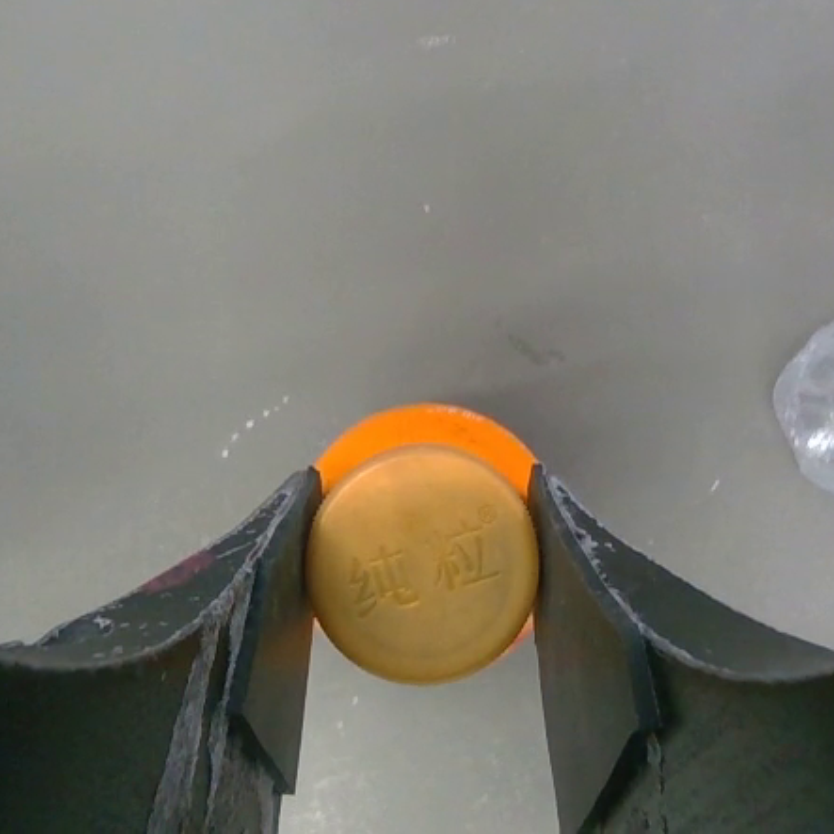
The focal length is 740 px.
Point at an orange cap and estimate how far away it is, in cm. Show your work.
Location: (424, 565)
Edge pixels: (421, 445), (421, 684)
Size in pixels = 684 - 445 = 239 px
Real size ≈ 3.9 cm
Distance from the camera = focal length × real size / size in pixels = 740 × 3.9 / 239 = 12.1 cm
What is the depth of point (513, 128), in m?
0.24
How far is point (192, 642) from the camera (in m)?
0.07
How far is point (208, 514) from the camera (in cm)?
23.4
